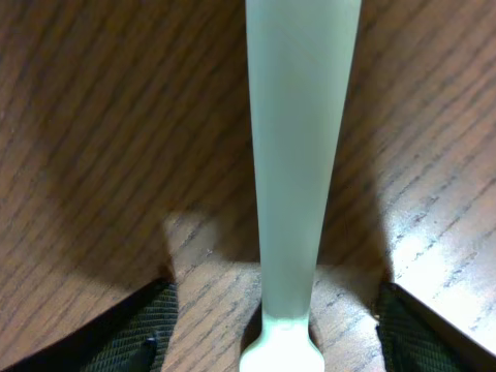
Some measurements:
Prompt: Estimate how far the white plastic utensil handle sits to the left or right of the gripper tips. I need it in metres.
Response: 0.005 metres right

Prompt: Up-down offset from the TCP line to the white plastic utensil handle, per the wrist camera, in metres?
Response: 0.071 metres up

